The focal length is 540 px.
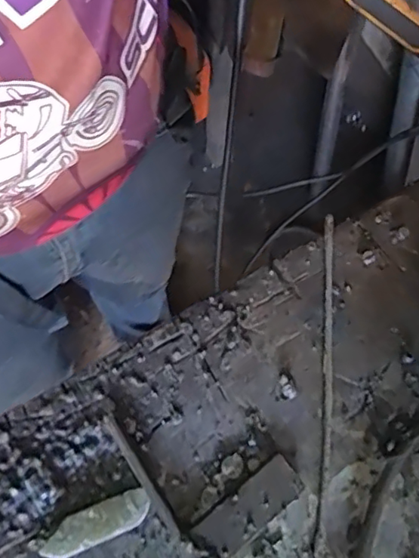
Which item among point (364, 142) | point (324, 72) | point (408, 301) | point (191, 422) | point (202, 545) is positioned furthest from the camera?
point (364, 142)

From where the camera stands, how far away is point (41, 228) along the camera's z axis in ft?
1.011

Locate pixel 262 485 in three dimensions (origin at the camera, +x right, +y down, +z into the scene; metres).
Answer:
(0.020, 0.076, 0.214)

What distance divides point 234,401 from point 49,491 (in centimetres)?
7.6

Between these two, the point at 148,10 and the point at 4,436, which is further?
the point at 148,10

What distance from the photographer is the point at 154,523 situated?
0.212 metres

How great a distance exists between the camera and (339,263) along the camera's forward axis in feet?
0.832

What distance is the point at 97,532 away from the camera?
0.204 metres

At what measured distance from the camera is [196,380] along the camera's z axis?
0.231 m

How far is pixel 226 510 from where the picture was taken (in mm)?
210

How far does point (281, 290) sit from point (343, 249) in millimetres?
37

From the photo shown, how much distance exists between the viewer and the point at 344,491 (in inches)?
8.64

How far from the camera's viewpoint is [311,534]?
21.3 centimetres

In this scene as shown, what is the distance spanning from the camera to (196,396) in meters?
0.229

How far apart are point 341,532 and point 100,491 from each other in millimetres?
91

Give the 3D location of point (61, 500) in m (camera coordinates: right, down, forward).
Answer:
(-0.054, 0.080, 0.212)

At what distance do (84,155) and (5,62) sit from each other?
0.069 metres

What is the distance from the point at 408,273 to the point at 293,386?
0.264 feet

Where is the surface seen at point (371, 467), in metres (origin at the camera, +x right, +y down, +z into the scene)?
(0.064, 0.073, 0.223)

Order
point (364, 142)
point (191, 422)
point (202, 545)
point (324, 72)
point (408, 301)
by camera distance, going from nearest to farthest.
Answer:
1. point (202, 545)
2. point (191, 422)
3. point (408, 301)
4. point (324, 72)
5. point (364, 142)

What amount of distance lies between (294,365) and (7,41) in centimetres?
17.9

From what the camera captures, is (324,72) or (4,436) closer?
(4,436)

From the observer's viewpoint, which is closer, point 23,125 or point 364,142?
point 23,125
